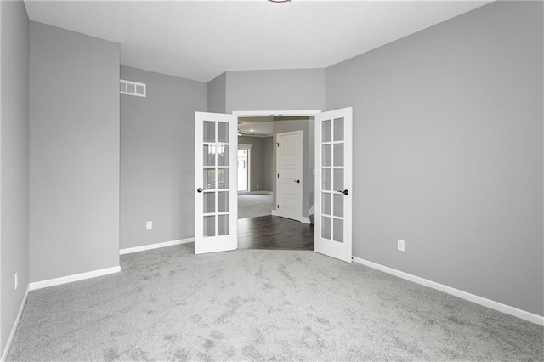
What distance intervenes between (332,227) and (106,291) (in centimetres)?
286

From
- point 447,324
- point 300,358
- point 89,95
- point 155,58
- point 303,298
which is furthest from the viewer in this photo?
point 155,58

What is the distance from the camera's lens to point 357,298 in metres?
2.77

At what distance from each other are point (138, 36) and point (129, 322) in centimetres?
301

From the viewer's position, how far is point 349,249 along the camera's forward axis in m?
3.86

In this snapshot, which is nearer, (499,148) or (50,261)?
(499,148)

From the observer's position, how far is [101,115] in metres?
3.33

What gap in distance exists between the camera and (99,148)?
3312 mm

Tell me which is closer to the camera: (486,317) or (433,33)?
(486,317)

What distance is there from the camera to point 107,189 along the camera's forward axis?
133 inches

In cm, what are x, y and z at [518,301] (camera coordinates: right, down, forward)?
(213, 104, 246)

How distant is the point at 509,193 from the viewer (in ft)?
8.25

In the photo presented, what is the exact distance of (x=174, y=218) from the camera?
4.71 metres

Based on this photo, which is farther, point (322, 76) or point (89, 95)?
point (322, 76)

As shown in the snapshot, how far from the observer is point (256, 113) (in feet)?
14.4

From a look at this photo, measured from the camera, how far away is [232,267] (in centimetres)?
362

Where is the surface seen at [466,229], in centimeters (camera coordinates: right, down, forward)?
(191, 47, 280)

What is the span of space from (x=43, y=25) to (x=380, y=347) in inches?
171

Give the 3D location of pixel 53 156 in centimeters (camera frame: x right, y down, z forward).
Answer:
(-234, -26, 305)

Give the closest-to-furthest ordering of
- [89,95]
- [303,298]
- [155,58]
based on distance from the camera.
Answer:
[303,298]
[89,95]
[155,58]

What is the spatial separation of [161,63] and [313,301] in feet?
12.3

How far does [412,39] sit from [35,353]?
4400mm

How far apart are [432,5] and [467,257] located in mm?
2425
